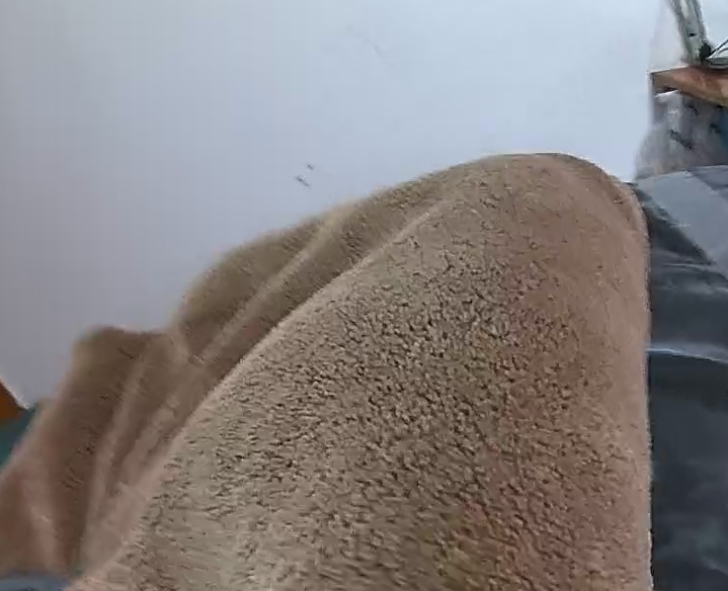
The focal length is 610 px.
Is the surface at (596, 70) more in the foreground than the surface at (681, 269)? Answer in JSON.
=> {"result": false}
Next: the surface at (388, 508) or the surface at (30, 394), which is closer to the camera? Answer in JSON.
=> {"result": "surface at (388, 508)"}
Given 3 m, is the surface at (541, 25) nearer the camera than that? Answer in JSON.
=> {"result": true}
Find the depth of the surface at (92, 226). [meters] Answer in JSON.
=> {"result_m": 1.48}
